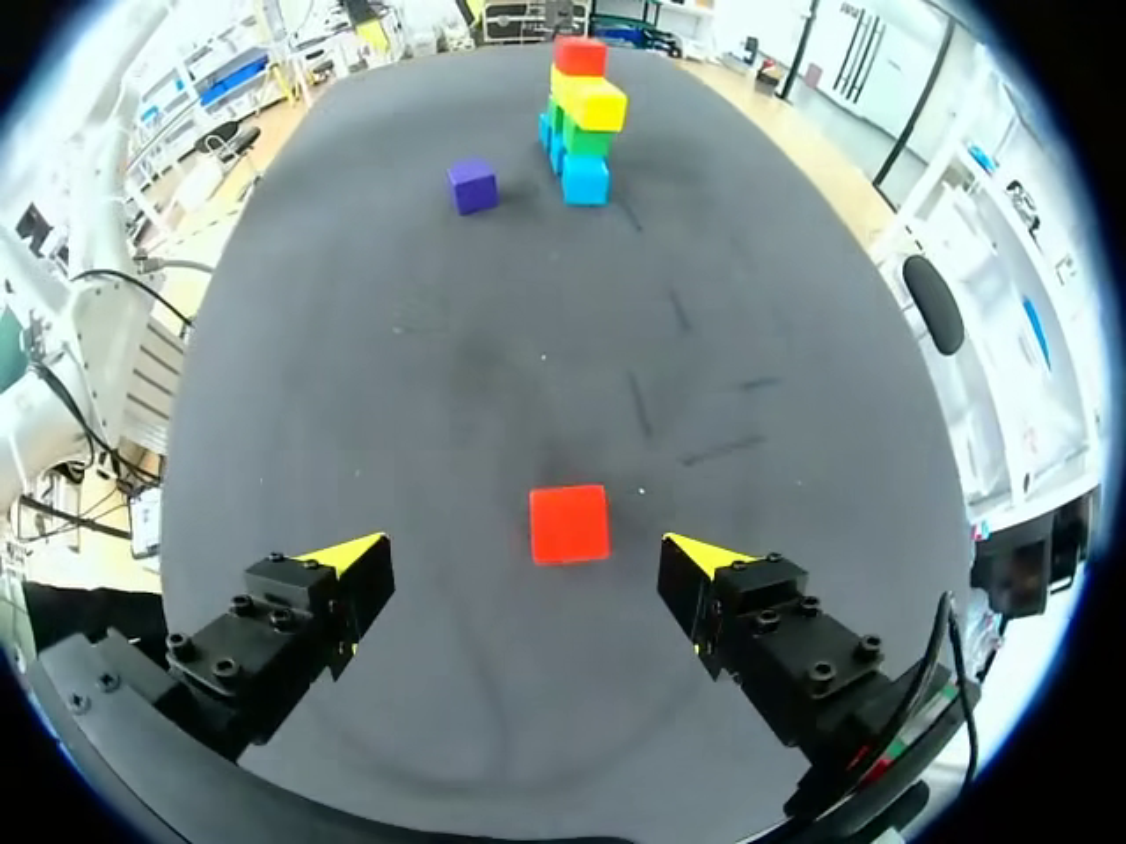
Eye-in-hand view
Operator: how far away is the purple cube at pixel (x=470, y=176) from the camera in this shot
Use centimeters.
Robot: Around 22.2 cm.
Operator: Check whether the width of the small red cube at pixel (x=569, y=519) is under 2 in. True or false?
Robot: True
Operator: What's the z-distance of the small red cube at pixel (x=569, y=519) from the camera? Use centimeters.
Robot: 14.1 cm.
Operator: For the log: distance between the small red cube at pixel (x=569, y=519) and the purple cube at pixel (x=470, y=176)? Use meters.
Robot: I'd say 0.230 m.
